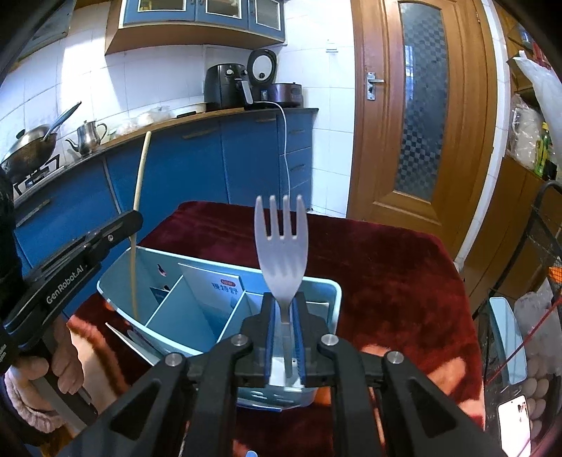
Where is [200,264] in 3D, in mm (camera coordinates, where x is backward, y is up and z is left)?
(-153, -15, 61)

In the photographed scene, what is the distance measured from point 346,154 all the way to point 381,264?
1.185m

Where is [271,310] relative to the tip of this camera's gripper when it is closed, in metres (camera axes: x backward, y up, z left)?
(0.027, 0.004, 0.006)

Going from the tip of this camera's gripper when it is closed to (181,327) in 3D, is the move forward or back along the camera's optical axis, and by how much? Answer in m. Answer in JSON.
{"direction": "forward", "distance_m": 0.032}

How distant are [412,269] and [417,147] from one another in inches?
42.12

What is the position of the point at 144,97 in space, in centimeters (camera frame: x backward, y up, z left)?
(-77.4, 77.9, 73.1)

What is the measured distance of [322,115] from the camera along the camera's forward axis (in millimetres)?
1214

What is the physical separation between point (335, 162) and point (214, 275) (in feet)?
4.567

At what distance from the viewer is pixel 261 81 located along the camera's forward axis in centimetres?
113.7

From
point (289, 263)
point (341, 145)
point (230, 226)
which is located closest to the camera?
point (289, 263)

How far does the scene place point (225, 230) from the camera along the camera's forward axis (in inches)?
15.05

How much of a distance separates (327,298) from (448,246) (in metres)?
1.440

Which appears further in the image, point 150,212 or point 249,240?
point 150,212

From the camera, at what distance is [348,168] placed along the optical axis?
132.2cm

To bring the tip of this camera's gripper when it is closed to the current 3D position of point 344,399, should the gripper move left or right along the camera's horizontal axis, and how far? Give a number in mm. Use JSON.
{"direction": "right", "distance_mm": 16}

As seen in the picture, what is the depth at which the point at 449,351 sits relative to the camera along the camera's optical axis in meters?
0.169

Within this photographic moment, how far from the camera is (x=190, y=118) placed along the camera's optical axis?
61.8cm

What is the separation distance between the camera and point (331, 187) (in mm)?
1479

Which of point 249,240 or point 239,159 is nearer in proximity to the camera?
point 249,240

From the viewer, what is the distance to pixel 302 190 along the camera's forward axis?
1464 millimetres

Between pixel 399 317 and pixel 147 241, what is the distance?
0.438 m

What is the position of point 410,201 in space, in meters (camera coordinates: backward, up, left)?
(-1.148, 0.261, -0.801)

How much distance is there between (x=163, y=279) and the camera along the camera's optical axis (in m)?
0.186

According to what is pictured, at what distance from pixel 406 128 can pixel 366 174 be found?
0.405 metres

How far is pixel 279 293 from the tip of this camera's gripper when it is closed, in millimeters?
21

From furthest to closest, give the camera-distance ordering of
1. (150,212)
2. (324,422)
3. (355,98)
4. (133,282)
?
(355,98) > (150,212) > (133,282) > (324,422)
